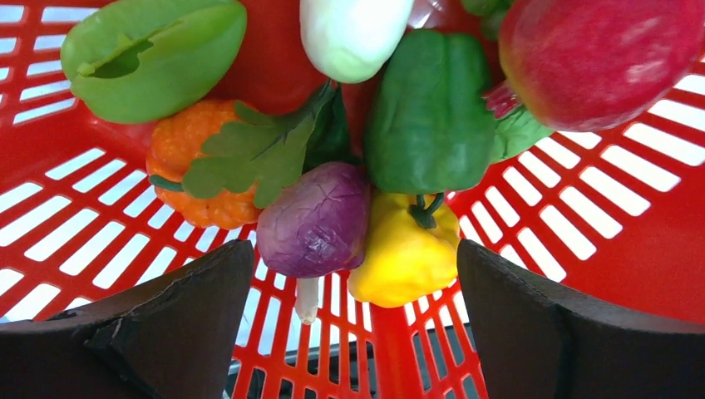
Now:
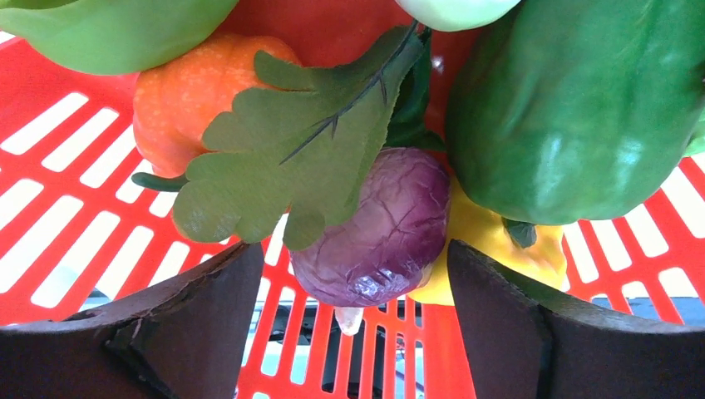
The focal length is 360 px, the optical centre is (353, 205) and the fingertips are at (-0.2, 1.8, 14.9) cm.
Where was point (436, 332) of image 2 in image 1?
[385, 337]
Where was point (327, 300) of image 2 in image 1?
[285, 259]
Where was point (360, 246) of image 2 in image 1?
[304, 209]
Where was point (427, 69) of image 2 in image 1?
[343, 109]
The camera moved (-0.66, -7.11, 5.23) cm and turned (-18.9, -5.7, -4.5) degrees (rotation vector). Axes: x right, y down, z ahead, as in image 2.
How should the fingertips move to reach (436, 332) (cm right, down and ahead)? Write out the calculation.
In image 1: (385, 337)
Lens distortion: small
Corrected for the turn = (385, 337) rotated by (18.9, 5.7, 4.5) degrees = (413, 217)
Parallax in y = 217 − 332 = -115 px
Pixels from centre = 217 − 205 = 12 px
Depth = (focal length × move down − pixels from centre × move ahead) ÷ parallax = (360 × (-7.11) − 12 × 5.23) ÷ (-115) = (-2559.6 − 62.76) ÷ (-115) = -2622.36 ÷ (-115) = 22.8 cm
Right of the camera = (x − centre x) × depth ÷ focal length = (436 − 353) × 22.8 ÷ 360 = 5.3 cm
Down from the camera = (y − centre y) × depth ÷ focal length = (332 − 205) × 22.8 ÷ 360 = 8.0 cm
From the fingertips = (right, down, depth) − fingertips = (5.3, 8.0, 22.8) − (-0.2, 1.8, 14.9) = (5.5, 6.2, 7.9) cm
Would closing now pinch that exact spot? no
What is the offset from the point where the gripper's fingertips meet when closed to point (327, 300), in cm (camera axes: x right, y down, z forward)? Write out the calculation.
In image 1: (285, 259)
Lens distortion: small
Corrected for the turn = (285, 259) rotated by (18.9, 5.7, 4.5) degrees = (322, 135)
Parallax in y = 135 − 300 = -165 px
Pixels from centre = 135 − 205 = -70 px
Depth = (focal length × move down − pixels from centre × move ahead) ÷ parallax = (360 × (-7.11) − (-70) × 5.23) ÷ (-165) = (-2559.6 − (-366.1)) ÷ (-165) = -2193.5 ÷ (-165) = 13.3 cm
Right of the camera = (x − centre x) × depth ÷ focal length = (327 − 353) × 13.3 ÷ 360 = -1.0 cm
Down from the camera = (y − centre y) × depth ÷ focal length = (300 − 205) × 13.3 ÷ 360 = 3.5 cm
From the fingertips = (right, down, depth) − fingertips = (-1.0, 3.5, 13.3) − (-0.2, 1.8, 14.9) = (-0.8, 1.7, -1.6) cm
Would closing now pinch that exact spot? yes
